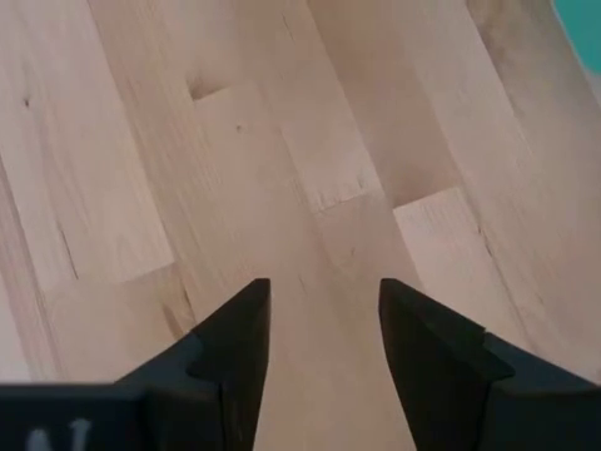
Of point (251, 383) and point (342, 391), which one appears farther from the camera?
point (342, 391)

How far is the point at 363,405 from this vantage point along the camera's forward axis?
9.54 inches

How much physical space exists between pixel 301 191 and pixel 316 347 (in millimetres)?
97

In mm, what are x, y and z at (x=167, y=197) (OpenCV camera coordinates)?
(-89, -19, 266)

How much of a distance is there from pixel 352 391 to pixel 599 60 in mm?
246

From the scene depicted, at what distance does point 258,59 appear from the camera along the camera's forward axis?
0.263 m

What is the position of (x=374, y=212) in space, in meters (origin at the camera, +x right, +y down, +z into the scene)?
(0.046, -0.008, 0.252)

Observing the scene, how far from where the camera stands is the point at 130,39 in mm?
275

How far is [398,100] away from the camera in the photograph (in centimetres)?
25.6

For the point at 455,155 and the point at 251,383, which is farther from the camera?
the point at 455,155

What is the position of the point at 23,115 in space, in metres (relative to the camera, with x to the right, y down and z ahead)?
(-0.196, -0.078, 0.280)

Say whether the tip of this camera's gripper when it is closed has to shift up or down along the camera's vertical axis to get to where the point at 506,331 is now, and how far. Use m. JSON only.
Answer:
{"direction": "down", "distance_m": 0.045}

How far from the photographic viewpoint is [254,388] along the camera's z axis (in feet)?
0.234

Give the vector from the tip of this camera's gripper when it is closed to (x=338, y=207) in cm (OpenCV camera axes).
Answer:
(1.4, -3.0, 14.3)

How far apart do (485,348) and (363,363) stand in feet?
0.621

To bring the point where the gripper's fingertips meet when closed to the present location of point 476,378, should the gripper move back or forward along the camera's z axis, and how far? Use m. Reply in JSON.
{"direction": "back", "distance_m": 0.048}

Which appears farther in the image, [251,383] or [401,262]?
[401,262]

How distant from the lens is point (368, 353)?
0.244m

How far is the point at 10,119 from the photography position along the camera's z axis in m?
0.280

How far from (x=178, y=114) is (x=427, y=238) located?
18.1cm

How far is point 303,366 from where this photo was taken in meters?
0.247

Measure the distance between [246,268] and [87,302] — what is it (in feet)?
0.365

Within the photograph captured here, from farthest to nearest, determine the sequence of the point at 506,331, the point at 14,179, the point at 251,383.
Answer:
the point at 14,179
the point at 506,331
the point at 251,383

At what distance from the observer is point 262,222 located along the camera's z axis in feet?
0.836

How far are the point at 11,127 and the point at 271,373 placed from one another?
0.249 m

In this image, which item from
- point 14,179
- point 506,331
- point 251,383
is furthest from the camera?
point 14,179

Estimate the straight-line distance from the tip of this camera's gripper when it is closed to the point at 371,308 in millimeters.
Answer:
144
